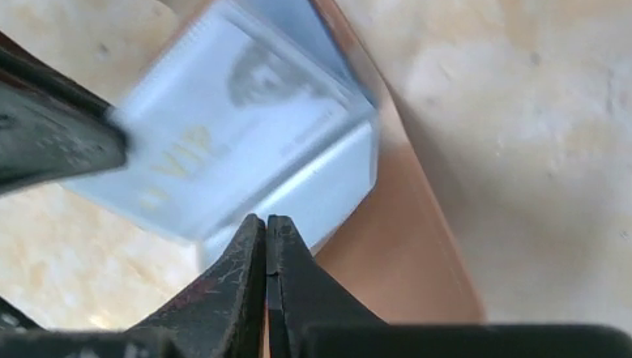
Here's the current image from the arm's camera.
What is the distance between the camera and the grey-silver card at (216, 144), in m? Roughly is fine.
=> Depth: 0.19 meters.
How far into the scene is the surface at (294, 79), counting from the camera, in m? Roughly is fine.
=> 0.17 meters or so.
If I drew a straight line from the grey-silver card at (216, 144) to the surface at (281, 323), how long would it be, in m? Roughly is fine.
=> They're about 0.11 meters apart.
Measure how much further back the surface at (223, 173) is relative to the surface at (281, 323). Use m. Roughly is fine.
=> Around 0.12 meters, I think.
Is it the surface at (263, 312) or the surface at (568, 246) that's farther from the camera?
=> I'd go with the surface at (568, 246).
